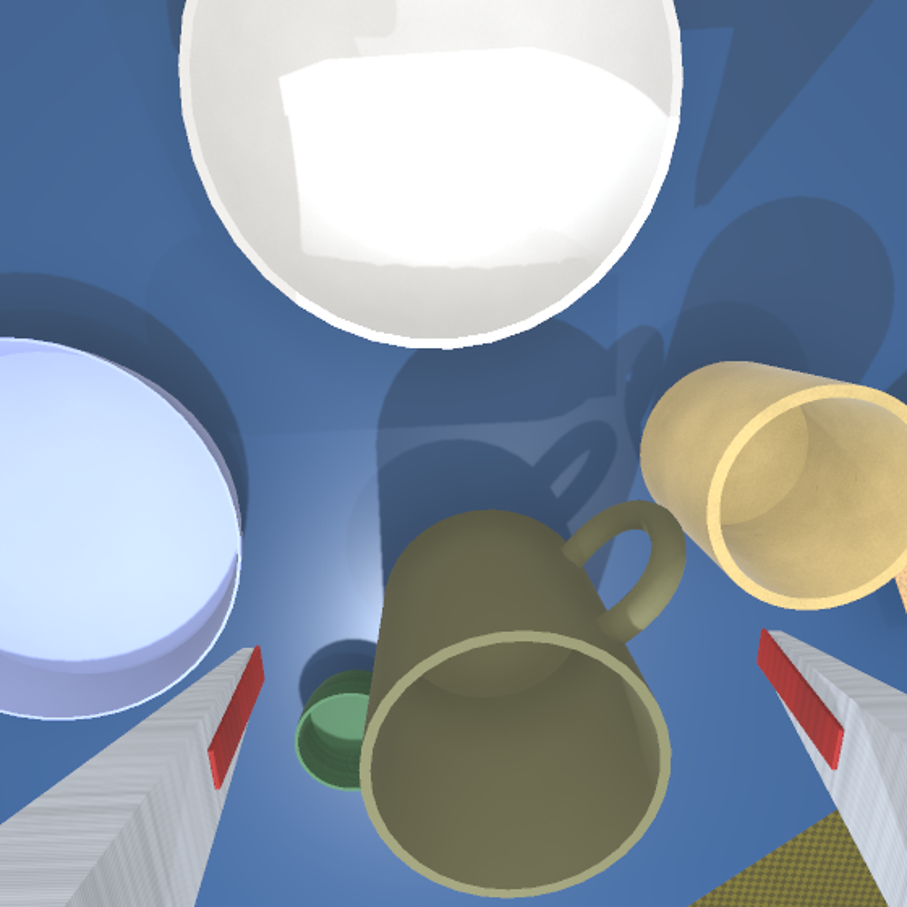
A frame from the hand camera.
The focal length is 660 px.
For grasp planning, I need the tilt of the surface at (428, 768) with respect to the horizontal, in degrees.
90°.
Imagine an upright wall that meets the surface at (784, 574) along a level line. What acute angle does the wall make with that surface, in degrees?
0°.
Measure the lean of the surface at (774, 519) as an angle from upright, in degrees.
1°.
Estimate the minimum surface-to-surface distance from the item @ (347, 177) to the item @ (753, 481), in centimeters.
5.4cm.
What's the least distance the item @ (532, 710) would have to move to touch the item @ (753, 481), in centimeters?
0.5cm.
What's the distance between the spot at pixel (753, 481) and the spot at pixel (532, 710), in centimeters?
12.6cm.
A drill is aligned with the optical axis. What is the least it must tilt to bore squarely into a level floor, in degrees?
14°.
